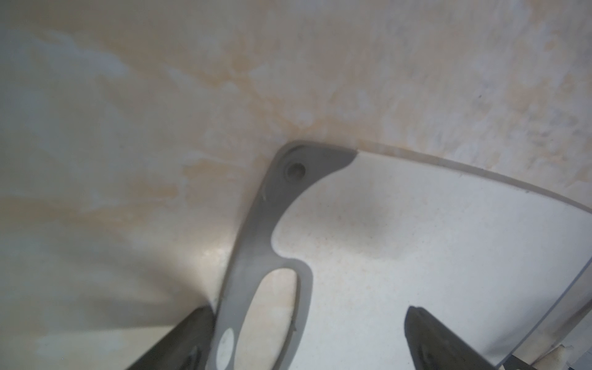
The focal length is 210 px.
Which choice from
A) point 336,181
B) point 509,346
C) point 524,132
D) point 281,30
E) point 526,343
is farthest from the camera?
point 526,343

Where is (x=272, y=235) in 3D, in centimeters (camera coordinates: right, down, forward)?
(-1.1, 1.6, 8.2)

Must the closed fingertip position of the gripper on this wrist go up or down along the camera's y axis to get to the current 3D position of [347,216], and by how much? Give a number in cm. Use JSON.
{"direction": "up", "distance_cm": 4.0}

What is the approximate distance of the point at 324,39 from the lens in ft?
0.207

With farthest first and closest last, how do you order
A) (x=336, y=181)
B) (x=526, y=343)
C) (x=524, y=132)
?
(x=526, y=343) → (x=524, y=132) → (x=336, y=181)

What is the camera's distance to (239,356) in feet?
0.343

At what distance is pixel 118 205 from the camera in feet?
0.205

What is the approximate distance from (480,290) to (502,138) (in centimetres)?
11.6

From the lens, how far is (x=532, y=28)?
0.279 feet

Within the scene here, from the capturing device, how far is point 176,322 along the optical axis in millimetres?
85

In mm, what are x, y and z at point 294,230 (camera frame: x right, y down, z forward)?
(-3, 15, 85)

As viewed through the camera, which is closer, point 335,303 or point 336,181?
point 336,181

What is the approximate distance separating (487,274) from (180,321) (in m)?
0.200

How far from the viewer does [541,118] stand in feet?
0.353

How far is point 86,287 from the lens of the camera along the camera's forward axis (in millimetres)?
69

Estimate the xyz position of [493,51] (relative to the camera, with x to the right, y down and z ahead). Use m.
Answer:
(0.078, -0.054, 0.084)

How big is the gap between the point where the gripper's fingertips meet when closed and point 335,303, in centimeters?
2.4

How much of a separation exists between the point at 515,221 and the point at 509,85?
91 millimetres

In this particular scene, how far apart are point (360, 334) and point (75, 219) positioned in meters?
0.146

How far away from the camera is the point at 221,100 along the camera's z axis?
60 mm

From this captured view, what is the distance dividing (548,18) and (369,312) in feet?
0.502

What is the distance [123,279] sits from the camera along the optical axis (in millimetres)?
71

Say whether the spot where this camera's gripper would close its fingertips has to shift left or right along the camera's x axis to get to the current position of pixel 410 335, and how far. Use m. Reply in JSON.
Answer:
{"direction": "right", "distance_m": 0.047}

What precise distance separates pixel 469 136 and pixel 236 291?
12.5 cm

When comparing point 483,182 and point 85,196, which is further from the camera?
point 483,182

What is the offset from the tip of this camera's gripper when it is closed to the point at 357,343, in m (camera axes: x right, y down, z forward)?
(0.036, 0.041, 0.038)

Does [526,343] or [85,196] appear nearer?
[85,196]
